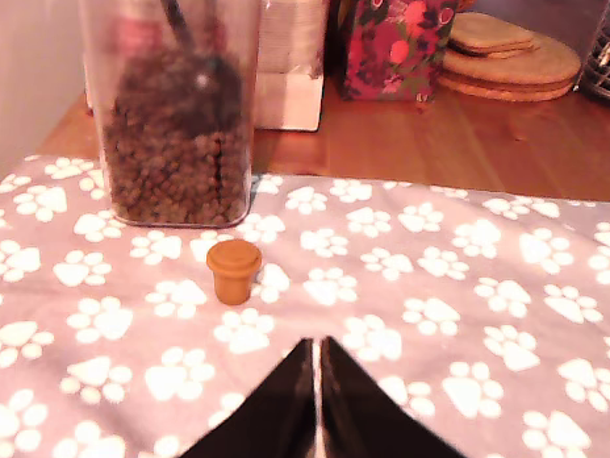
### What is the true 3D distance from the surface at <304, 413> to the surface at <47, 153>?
~0.421 meters

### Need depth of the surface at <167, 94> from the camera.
~0.339 meters

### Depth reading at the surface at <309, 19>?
~0.478 meters

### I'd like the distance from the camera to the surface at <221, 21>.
~0.319 meters

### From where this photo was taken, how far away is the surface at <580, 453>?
~0.280 meters

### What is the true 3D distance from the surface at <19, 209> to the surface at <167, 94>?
~0.136 meters

